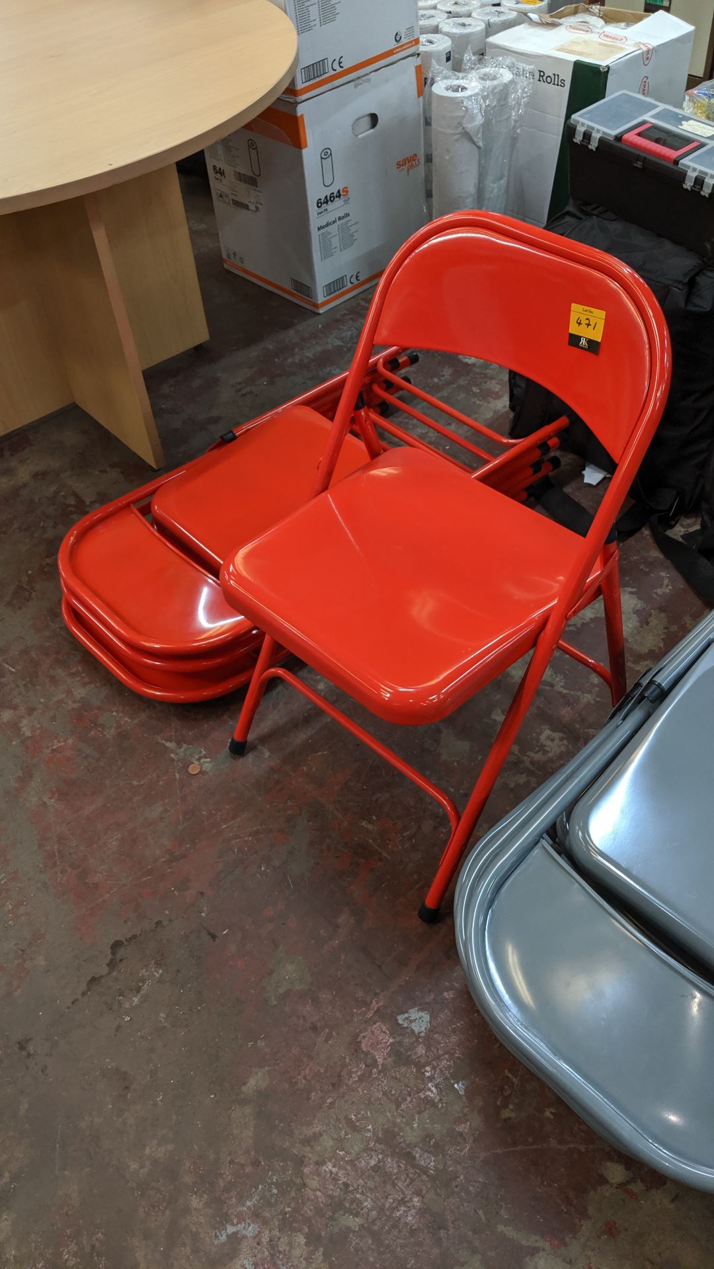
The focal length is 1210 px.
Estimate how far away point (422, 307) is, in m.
1.504
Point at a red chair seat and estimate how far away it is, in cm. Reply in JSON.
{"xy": [404, 583], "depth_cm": 143.8}
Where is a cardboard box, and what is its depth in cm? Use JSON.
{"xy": [323, 188], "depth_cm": 251.6}
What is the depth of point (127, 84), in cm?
194.1
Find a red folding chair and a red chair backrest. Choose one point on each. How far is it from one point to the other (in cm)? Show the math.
Red folding chair: pixel (439, 527), depth ≈ 149.8 cm
Red chair backrest: pixel (525, 320), depth ≈ 142.2 cm
Difference across the image ≈ 25.4 cm
Depth difference = 149.8 − 142.2 = 7.6 cm
Distance = √(difference across the image² + depth difference²) = √(25.4² + 7.6²) = 26.5 cm
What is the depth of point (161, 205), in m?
2.315
